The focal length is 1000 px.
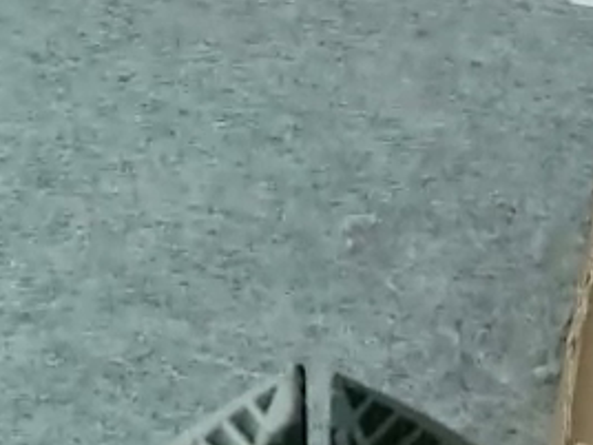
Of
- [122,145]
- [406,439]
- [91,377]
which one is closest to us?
[406,439]

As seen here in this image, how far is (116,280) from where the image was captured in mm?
322

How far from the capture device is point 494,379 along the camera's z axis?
0.297 m

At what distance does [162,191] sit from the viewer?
35.5 cm

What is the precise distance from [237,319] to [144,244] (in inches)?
1.76

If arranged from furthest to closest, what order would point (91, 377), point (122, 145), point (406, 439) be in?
point (122, 145)
point (91, 377)
point (406, 439)

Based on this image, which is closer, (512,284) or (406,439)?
(406,439)

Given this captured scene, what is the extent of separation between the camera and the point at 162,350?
0.986 feet

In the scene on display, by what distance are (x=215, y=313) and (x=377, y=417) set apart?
195mm

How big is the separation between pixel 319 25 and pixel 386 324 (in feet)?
0.579

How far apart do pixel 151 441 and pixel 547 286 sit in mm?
138

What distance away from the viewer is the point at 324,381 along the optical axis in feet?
0.964

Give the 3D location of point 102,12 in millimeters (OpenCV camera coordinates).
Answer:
(-82, -90, 441)

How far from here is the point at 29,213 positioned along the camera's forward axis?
0.344 metres

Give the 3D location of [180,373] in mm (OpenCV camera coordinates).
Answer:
(-33, 44, 295)

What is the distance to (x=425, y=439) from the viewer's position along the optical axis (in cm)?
11.4

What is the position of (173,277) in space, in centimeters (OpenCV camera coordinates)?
(-3.9, 1.8, 32.3)

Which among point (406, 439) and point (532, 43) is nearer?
point (406, 439)

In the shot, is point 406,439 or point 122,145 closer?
point 406,439

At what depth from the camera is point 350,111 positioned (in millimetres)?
395

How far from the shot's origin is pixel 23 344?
30.1 cm

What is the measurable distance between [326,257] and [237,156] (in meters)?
0.061

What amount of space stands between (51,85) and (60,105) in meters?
0.014
